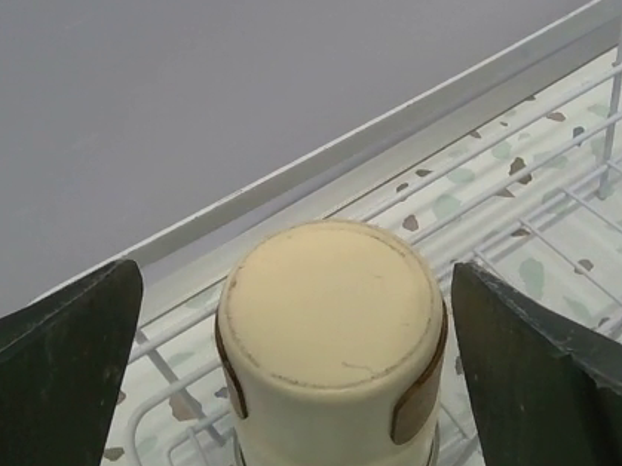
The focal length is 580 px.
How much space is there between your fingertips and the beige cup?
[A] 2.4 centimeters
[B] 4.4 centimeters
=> [A] 2.4 centimeters
